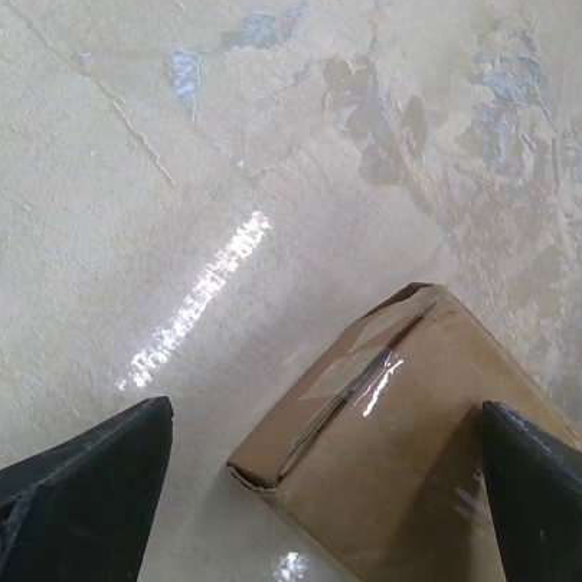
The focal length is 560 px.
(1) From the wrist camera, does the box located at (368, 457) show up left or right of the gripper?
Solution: right
